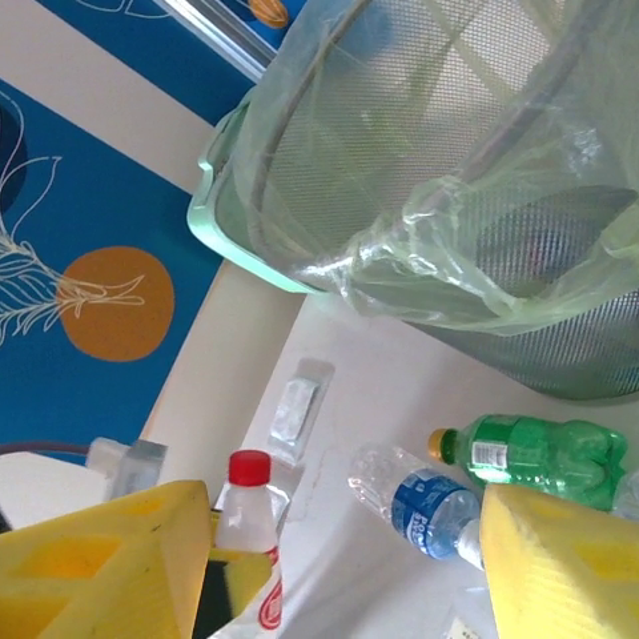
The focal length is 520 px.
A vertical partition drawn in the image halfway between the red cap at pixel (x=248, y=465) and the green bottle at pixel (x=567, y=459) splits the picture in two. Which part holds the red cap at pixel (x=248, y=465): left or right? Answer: Left
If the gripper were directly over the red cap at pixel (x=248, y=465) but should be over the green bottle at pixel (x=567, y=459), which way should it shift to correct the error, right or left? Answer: Right
